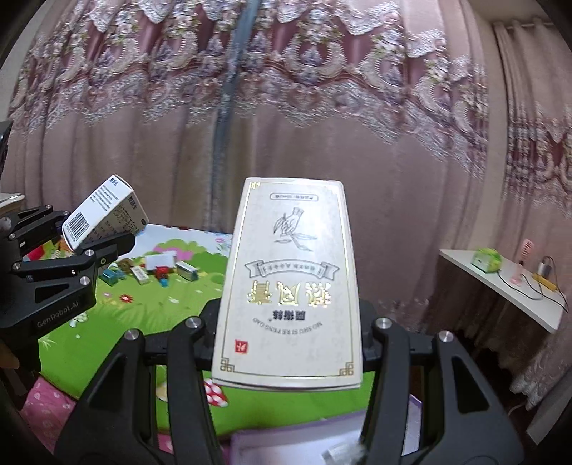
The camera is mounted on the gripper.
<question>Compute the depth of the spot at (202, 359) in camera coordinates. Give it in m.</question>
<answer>0.061 m from the camera.</answer>
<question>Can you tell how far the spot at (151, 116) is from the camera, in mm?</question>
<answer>About 541 mm.</answer>
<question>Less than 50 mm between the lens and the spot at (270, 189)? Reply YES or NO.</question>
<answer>NO</answer>
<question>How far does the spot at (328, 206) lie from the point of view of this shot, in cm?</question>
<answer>It's about 10.0 cm away.</answer>
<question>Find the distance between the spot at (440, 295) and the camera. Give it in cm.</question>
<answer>About 92.0 cm.</answer>
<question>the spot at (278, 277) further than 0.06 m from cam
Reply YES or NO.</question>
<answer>YES</answer>
